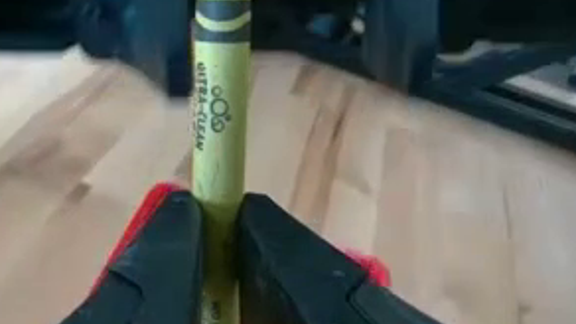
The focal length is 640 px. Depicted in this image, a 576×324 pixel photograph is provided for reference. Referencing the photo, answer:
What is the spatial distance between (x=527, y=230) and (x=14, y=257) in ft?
1.166

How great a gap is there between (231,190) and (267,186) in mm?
333

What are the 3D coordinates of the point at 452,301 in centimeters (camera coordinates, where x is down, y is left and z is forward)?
(7.8, -9.0, 39.6)

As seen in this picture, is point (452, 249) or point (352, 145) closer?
point (452, 249)

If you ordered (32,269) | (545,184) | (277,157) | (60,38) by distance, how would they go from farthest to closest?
(545,184) → (277,157) → (32,269) → (60,38)

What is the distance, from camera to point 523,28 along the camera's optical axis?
187 mm

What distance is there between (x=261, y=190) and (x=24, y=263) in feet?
0.553

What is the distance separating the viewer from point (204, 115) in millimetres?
95

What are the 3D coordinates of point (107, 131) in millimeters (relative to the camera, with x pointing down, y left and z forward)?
(-20, 122, 420)

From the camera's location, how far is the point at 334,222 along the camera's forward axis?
42.2cm

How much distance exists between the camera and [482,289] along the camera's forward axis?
0.415m

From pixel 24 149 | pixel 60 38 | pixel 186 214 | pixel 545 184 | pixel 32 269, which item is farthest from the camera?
pixel 545 184

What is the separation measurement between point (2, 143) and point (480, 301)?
29.9 cm

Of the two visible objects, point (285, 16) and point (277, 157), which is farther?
point (277, 157)

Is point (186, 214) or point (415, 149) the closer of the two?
point (186, 214)

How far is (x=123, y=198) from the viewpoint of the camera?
0.369 meters

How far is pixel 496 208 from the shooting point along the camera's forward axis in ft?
1.665

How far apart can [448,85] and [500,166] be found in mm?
107

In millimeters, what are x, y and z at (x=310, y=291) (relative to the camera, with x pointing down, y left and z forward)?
(14, -2, 74)

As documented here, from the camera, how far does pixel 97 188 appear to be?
367 mm

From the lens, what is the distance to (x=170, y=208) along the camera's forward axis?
0.319 ft

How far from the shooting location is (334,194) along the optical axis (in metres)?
0.449

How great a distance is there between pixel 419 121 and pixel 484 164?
0.067 m
